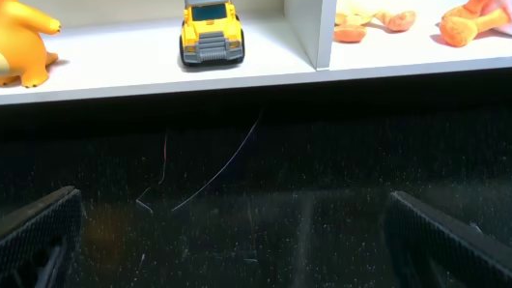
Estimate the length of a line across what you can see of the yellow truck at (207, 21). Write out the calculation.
Physical size ≈ 5.1 cm
Edges: (181, 24), (238, 19)
Apparent size = sqrt((238 - 181)^2 + (24 - 19)^2) = 57 px
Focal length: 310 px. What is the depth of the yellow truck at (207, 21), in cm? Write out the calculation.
Depth = focal length * physical size / apparent size = 310 * 5.1 / 57 = 27.7 cm
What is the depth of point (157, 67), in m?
0.322
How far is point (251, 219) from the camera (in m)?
0.274
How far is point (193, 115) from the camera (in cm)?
42.1
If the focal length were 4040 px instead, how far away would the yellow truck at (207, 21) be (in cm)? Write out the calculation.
Depth = focal length * physical size / apparent size = 4040 * 5.1 / 57 = 361.5 cm
